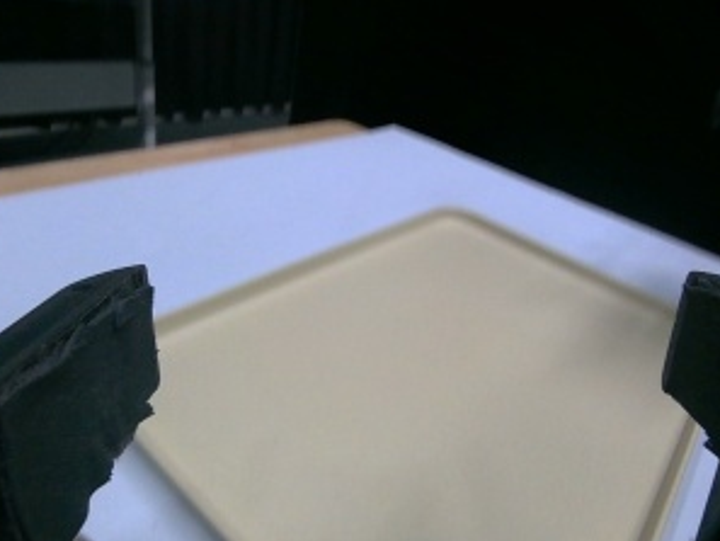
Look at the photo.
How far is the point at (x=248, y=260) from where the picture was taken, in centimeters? Close to 38.7 cm.
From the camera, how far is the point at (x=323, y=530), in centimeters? Around 21.6 cm.
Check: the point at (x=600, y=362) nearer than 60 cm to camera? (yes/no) yes
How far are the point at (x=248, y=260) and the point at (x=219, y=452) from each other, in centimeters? It comes to 17.4 cm.
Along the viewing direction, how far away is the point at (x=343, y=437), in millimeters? 259 mm, roughly.
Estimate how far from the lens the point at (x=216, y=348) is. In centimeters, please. Approximately 29.7 cm.
